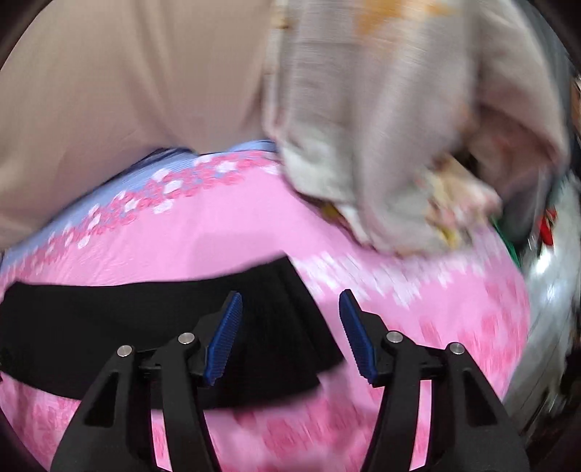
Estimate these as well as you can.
hey which is further back, the surface at (466, 198) or the grey crumpled garment seen at (381, 127)
the surface at (466, 198)
What's the straight distance from the grey crumpled garment seen at (381, 127) over to the surface at (149, 89) (millimetres)?
378 mm
What distance separates the surface at (284, 304) from the surface at (133, 188) (millimetres)?
397 mm
